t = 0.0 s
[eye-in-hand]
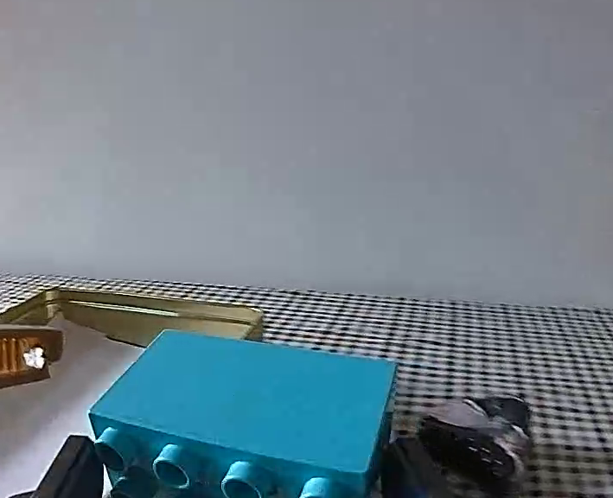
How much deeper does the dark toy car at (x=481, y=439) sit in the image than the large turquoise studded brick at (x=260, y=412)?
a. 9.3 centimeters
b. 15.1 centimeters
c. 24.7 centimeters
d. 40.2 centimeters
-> b
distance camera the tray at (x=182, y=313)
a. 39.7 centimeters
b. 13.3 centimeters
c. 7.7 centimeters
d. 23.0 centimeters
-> a
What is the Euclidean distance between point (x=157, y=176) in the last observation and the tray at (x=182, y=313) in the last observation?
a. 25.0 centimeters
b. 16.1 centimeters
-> a
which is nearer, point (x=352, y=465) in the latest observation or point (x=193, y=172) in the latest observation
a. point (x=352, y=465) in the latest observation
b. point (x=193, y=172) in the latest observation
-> a
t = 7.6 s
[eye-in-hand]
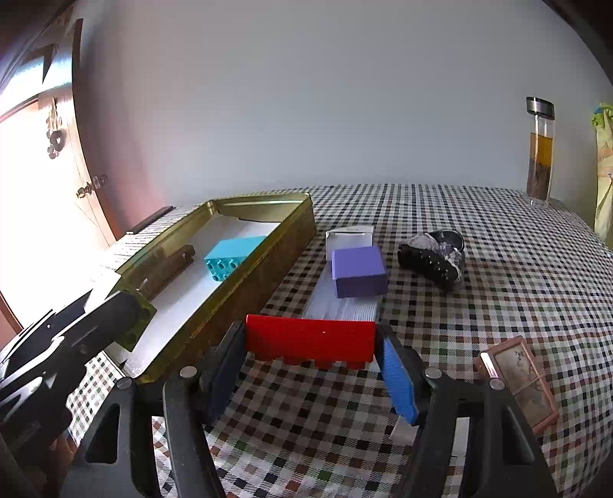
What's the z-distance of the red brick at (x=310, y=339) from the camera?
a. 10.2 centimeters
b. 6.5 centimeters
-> a
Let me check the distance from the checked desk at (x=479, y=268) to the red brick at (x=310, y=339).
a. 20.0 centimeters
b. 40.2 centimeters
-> a
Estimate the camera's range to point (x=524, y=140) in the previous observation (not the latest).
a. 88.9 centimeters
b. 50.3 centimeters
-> b
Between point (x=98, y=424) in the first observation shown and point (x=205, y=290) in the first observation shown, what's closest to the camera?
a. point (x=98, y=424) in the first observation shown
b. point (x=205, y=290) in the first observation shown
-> a
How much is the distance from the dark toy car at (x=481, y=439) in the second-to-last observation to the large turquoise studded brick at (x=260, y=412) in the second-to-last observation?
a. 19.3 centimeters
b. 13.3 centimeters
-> a
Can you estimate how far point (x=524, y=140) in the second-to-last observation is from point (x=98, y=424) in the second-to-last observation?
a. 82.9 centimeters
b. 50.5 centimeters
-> b
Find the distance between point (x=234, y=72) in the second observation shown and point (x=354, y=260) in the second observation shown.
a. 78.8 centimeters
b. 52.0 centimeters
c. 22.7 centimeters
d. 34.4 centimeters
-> b
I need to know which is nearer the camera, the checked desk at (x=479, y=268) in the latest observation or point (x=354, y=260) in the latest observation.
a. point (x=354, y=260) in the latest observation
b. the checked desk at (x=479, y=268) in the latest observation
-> a
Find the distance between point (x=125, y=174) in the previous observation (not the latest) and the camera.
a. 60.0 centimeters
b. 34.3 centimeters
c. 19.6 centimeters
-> a
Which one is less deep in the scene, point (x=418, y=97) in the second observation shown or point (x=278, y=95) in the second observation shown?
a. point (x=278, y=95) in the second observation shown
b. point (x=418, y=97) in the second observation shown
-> b
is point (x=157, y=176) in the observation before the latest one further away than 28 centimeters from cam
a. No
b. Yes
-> b
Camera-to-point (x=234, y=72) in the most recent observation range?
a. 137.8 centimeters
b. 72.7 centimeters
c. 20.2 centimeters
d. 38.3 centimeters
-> d
